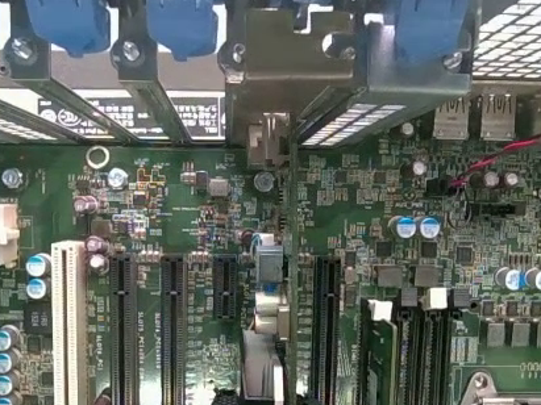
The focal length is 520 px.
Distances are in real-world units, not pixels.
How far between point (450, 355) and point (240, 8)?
0.574ft

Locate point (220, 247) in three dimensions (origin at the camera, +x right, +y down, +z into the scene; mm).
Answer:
(-20, 18, 208)

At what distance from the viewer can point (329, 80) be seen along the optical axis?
0.104 m

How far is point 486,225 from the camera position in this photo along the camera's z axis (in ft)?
0.713

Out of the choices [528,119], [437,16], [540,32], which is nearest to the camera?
[437,16]

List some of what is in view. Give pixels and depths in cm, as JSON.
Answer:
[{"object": "motherboard", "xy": [203, 212], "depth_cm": 20.8}]

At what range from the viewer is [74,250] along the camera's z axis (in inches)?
7.54

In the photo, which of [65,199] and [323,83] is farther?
[65,199]

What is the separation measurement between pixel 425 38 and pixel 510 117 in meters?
0.126

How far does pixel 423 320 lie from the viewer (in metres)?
0.210

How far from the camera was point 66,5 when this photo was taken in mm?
84

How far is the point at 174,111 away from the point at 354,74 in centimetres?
5.5

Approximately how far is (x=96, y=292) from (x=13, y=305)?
3.4cm

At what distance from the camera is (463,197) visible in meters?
0.215

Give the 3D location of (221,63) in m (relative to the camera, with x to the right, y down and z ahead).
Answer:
(-0.009, -0.026, 0.100)

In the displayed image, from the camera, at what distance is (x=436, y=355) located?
21.3 centimetres

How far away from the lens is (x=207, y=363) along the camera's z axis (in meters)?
0.207

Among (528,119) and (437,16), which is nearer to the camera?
(437,16)
